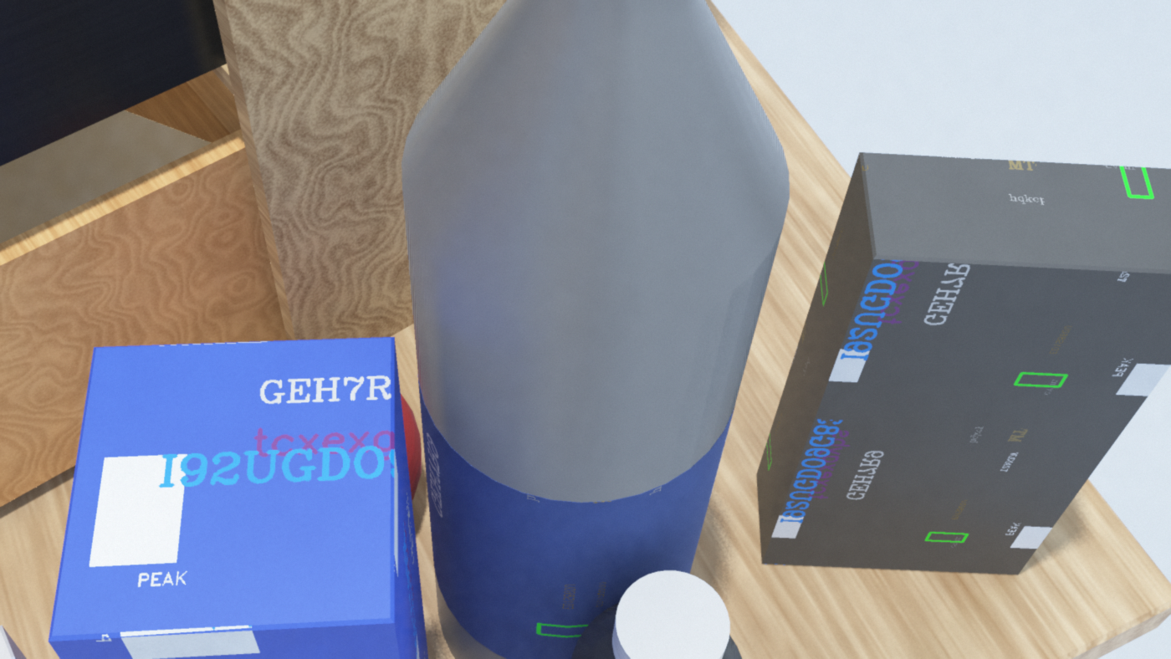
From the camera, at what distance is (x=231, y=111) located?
58.5 cm

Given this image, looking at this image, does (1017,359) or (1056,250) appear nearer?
(1056,250)

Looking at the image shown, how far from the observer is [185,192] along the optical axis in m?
0.446

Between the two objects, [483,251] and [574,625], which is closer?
[483,251]

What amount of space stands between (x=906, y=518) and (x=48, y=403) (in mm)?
303

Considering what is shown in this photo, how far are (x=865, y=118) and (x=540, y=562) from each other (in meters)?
1.438

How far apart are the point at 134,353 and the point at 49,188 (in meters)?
0.274

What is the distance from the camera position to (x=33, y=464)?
1.613ft

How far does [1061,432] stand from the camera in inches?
16.82

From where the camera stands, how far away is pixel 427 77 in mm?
461

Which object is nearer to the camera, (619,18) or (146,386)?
(619,18)

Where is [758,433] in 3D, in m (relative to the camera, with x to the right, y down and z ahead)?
(0.069, 0.042, 0.542)

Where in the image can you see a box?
[965,360]

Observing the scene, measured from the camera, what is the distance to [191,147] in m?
0.567

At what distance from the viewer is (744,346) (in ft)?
1.070

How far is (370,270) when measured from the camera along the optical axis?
1.697ft

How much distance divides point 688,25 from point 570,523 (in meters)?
0.146

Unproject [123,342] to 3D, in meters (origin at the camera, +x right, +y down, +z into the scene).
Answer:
(-0.163, 0.005, 0.477)
